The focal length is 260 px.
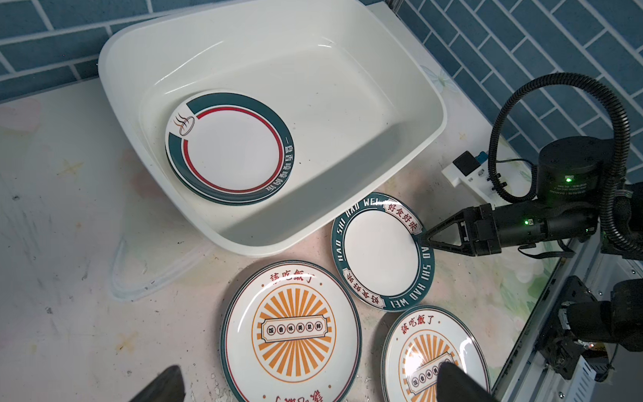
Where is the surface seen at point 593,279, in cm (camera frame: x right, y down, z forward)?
(56.9, 15.4, 55.6)

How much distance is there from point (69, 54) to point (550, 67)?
88.0 centimetres

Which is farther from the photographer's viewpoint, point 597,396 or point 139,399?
point 597,396

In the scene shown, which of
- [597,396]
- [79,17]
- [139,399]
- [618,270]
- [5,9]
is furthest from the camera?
[618,270]

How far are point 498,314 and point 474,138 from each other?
36.0 centimetres

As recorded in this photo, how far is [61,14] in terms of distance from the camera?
320mm

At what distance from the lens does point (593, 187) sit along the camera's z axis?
29.4 cm

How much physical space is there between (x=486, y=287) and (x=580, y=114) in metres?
0.438

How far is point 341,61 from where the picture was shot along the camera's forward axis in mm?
546

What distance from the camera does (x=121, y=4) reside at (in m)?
0.352

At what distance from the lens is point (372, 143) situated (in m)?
0.492

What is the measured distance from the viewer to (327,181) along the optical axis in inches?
16.87

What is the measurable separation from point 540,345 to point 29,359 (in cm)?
70.8

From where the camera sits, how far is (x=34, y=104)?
1.094ft

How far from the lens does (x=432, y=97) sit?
0.471m

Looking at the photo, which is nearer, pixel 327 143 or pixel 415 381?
pixel 415 381

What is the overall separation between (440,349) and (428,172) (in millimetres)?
297

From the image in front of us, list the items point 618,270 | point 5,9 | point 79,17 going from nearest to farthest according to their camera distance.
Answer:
point 5,9 < point 79,17 < point 618,270

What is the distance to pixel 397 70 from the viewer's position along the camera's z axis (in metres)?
0.500

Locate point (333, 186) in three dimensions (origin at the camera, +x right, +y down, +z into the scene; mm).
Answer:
(18, -21, 428)

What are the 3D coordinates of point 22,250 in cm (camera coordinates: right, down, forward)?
(-33.1, 5.1, 27.0)

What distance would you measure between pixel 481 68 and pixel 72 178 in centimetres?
85.7

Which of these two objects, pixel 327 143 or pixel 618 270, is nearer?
pixel 327 143
